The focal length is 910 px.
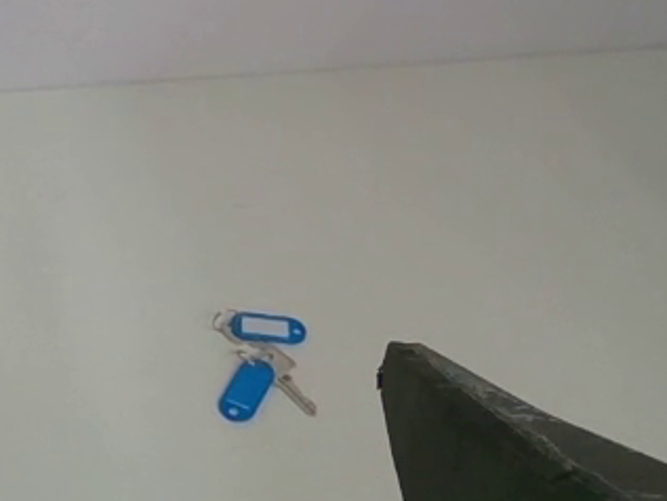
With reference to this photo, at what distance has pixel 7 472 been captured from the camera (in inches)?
18.35

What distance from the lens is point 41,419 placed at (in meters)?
0.497

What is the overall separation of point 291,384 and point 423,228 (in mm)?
189

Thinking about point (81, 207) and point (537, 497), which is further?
point (81, 207)

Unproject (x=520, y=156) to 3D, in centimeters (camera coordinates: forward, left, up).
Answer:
(78.4, -14.5, 7.5)

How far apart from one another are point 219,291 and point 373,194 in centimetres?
16.5

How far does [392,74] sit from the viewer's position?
84.9 centimetres

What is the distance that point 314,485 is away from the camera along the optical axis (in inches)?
19.87

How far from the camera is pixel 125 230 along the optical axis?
630 mm

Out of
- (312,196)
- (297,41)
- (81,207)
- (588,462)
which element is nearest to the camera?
(588,462)

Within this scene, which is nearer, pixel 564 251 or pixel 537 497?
pixel 537 497

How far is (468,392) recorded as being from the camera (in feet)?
0.407

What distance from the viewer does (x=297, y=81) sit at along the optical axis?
0.816m

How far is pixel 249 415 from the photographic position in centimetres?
52.9

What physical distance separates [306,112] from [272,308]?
0.236 metres

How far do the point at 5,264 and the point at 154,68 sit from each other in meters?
0.259

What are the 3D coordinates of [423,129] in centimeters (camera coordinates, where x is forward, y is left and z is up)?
(79.0, -7.0, 10.0)

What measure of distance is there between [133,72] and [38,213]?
0.192m

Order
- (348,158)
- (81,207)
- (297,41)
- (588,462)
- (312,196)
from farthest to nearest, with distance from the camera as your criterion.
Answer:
(297,41) → (348,158) → (312,196) → (81,207) → (588,462)

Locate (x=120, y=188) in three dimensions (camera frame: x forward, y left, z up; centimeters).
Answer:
(66.4, 15.9, 4.6)

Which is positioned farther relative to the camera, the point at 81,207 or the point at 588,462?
the point at 81,207

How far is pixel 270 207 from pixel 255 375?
0.168 metres

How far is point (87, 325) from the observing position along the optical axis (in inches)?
21.94
